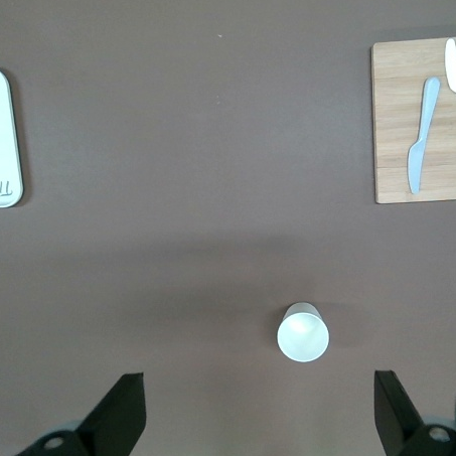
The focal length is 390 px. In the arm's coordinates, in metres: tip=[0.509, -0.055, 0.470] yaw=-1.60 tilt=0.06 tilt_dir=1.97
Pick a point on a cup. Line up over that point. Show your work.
Cup: pixel (304, 335)
Where the gripper would land: (290, 232)
Gap right in the image ≈ 0.021 m
Gap up in the image ≈ -0.145 m
Image right, in the arm's axes = (cos(yaw), sin(yaw)) = (cos(-1.60), sin(-1.60)) = (-0.029, -1.000)
Image up, in the arm's axes = (-sin(yaw), cos(yaw)) = (1.000, -0.029)
Move = gap right × image right + gap up × image up = 0.021 × (-0.029, -1.000) + (-0.145) × (1.000, -0.029) = (-0.146, -0.017) m
New position = tip + move = (0.509, -0.055) + (-0.146, -0.017) = (0.363, -0.072) m
Length of the move = √((-0.146)² + (-0.017)²) = 0.147 m
Lined up before moving (within 0.02 m)? 0.147 ≥ 0.02, so no
